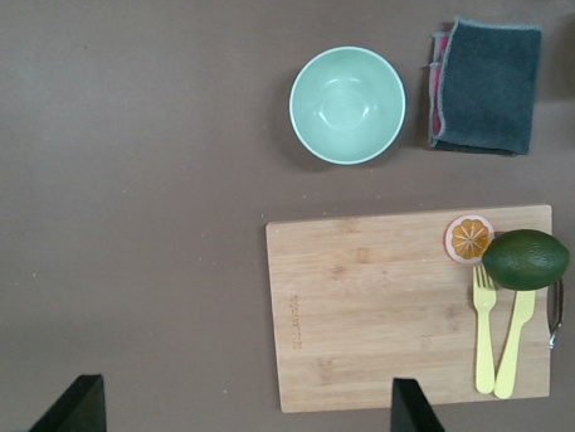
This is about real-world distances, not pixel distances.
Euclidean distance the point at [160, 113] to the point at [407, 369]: 42 centimetres.
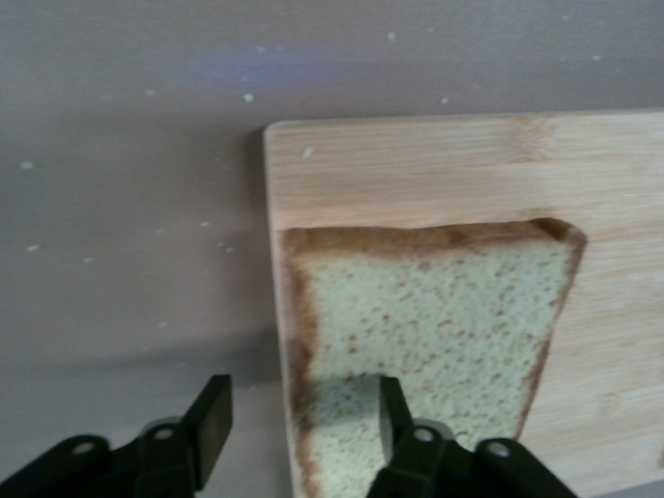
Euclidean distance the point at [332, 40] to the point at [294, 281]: 8 centimetres.
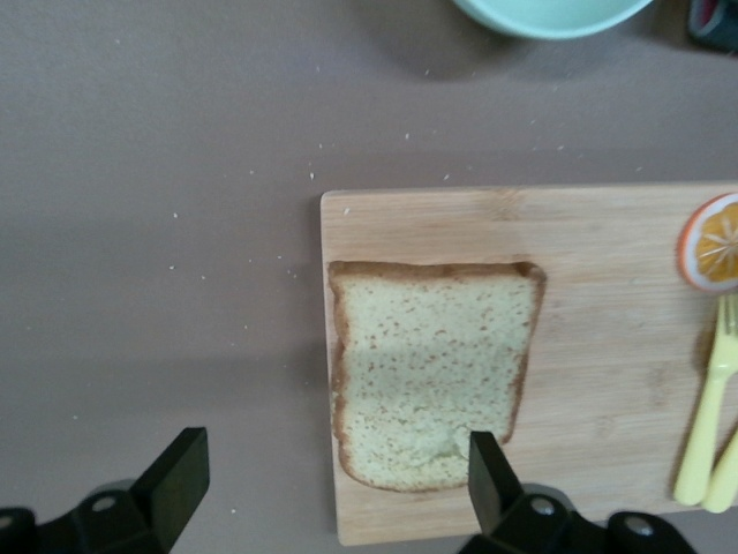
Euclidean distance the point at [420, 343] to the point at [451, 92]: 14 centimetres.
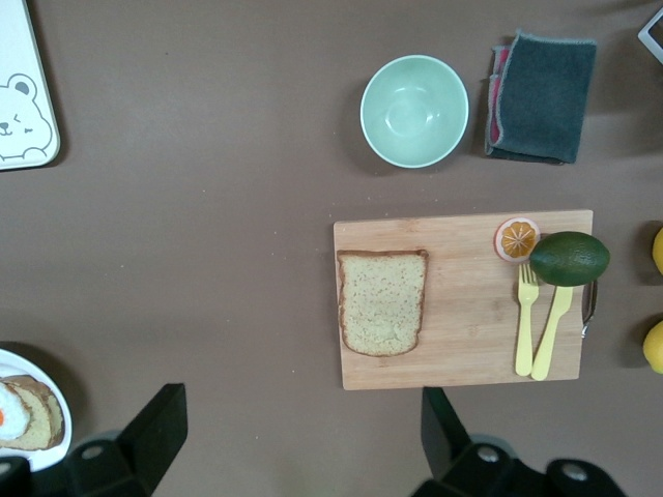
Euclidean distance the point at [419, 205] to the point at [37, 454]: 65 centimetres.
